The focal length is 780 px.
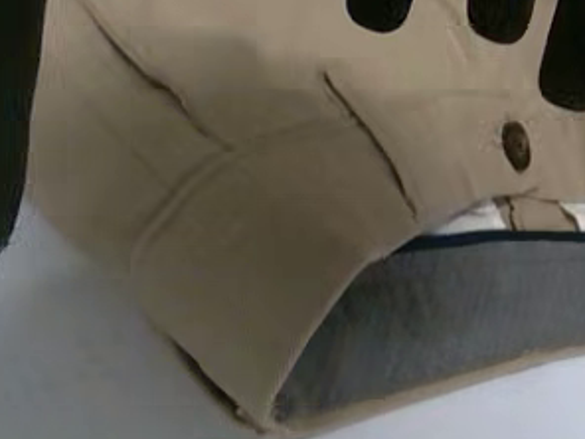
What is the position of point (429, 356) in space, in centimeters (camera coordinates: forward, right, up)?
(22.6, 4.1, -4.1)

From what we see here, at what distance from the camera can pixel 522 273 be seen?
0.879ft

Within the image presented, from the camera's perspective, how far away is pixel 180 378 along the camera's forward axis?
7.08 inches

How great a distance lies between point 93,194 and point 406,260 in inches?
3.81

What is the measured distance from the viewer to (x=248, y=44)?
0.24m

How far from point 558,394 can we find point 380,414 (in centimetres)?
8.1

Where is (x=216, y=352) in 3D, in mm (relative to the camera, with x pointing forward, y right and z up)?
(186, -18, -31)

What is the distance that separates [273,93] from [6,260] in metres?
0.10

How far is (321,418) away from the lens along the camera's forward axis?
0.639 feet

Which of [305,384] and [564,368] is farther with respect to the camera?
[564,368]

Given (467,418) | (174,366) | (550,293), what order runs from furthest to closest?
(550,293), (467,418), (174,366)

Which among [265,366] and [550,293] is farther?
[550,293]

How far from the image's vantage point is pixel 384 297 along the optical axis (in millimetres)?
227

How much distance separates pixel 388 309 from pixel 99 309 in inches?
3.40

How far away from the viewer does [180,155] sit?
20.5 centimetres

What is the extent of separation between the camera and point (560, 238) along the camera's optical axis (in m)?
0.29

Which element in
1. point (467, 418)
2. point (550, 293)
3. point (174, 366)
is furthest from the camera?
point (550, 293)

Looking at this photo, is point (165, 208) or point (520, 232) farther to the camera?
point (520, 232)

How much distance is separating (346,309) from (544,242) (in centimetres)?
10.3

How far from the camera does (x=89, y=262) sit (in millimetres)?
181

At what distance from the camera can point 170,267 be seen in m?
0.19

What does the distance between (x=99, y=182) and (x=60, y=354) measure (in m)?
0.04

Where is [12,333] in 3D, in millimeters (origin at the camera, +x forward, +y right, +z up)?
(164, -56, -23)
